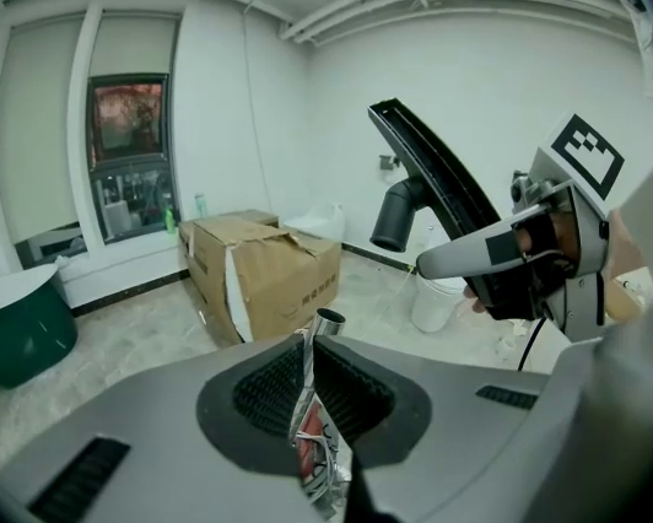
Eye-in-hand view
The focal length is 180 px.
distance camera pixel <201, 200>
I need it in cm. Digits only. 115
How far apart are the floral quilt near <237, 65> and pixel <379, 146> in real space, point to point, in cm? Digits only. Not found.
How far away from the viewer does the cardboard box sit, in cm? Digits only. 76
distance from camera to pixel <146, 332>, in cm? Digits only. 88
